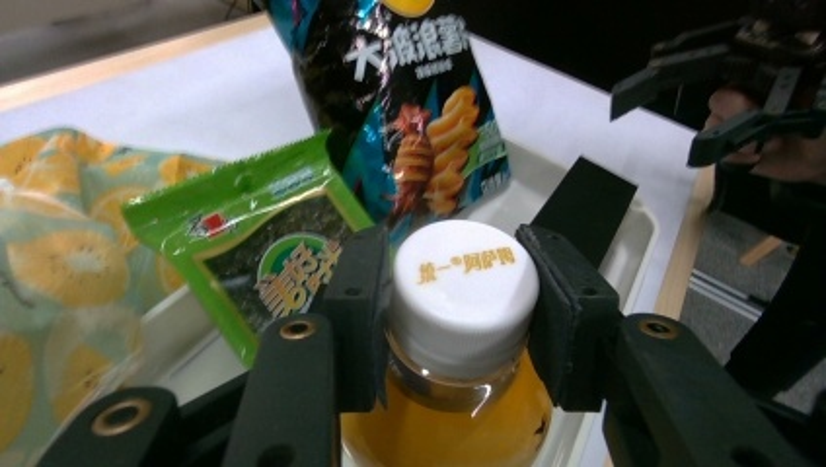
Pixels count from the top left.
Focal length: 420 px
**Is the x-value of the packet at x=250, y=226 larger than that of the orange bottle at x=466, y=415 in the image?**
no

**With one ping from a sonar on the camera, would it pick up the echo off the packet at x=250, y=226 after the one off the orange bottle at x=466, y=415?**
yes

**Pushing the tray at x=193, y=362 rightward: does that bring it nearer the image centre?**
yes

**Turn the picture a full 360 degrees. Is the white cap at x=466, y=281 now to the left or right of the packet at x=250, y=226?**
right

**If the camera were level and pointing due north, would the tray at x=193, y=362 be toward the east or west?**
west

